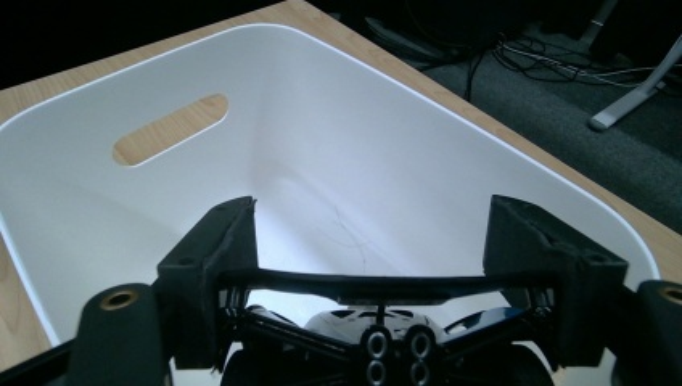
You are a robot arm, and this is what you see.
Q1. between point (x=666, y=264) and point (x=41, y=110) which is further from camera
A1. point (x=666, y=264)

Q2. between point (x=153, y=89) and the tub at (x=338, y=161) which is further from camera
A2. the tub at (x=338, y=161)

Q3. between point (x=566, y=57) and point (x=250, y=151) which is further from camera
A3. point (x=566, y=57)

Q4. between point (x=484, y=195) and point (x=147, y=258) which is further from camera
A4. point (x=147, y=258)

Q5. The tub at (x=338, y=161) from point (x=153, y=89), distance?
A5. 13.5 cm

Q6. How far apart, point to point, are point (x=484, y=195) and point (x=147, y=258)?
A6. 24.5 cm

